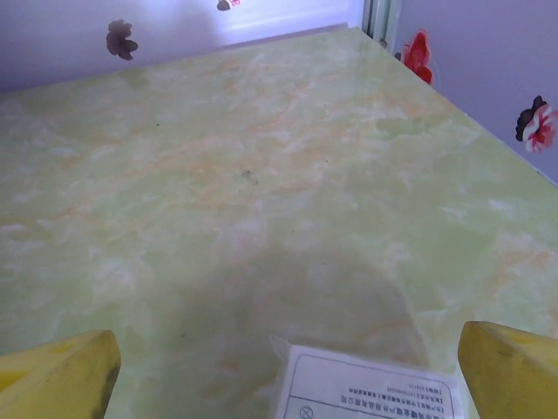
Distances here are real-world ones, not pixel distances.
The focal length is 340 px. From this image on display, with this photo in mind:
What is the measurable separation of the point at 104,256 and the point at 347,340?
149 mm

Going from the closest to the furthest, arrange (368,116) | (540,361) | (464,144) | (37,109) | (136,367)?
(540,361)
(136,367)
(464,144)
(368,116)
(37,109)

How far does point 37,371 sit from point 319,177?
0.637 ft

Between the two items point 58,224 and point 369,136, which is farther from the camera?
point 369,136

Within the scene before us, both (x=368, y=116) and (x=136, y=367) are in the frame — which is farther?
(x=368, y=116)

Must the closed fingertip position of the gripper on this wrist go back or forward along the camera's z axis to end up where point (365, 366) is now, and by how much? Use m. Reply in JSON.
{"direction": "forward", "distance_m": 0.040}

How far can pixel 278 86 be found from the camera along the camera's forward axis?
0.330 meters

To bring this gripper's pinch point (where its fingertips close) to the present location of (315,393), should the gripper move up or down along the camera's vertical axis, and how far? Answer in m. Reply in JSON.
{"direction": "down", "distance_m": 0.032}

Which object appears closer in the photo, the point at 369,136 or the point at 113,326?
the point at 113,326

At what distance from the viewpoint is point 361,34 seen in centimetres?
40.6

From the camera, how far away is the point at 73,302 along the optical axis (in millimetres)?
183

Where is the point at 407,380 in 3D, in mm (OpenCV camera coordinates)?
(48, 64, 127)

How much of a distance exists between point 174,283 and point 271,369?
7.2cm

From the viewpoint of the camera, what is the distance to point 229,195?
0.231 metres

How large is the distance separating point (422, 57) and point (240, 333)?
0.396m

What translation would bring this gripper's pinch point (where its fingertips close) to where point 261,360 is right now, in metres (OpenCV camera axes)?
(-0.011, 0.033, 0.064)

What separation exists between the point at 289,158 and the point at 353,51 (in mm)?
199

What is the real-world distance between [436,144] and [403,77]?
0.109 metres

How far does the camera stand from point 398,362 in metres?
0.153

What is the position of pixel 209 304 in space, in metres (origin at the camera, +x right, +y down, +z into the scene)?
(-0.038, 0.049, 0.178)

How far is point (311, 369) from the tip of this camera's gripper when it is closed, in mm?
50

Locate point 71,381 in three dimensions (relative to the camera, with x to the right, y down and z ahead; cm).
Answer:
(-4.7, 3.8, 7.5)

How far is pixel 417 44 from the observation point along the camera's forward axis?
0.412 metres

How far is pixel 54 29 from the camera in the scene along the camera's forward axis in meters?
0.353

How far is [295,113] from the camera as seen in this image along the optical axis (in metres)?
0.296

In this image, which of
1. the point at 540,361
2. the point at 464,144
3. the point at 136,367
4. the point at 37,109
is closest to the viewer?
the point at 540,361

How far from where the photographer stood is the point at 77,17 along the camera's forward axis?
352mm
